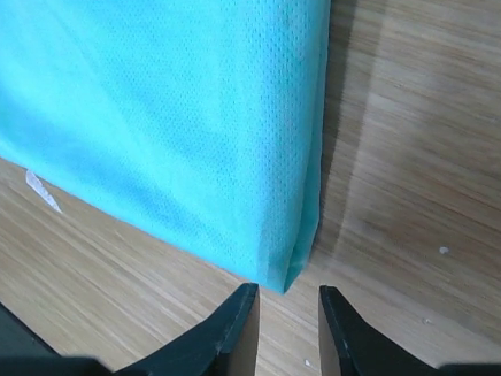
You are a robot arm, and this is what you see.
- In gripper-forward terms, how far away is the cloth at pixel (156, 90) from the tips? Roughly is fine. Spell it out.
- Six centimetres.
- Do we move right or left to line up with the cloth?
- Left.
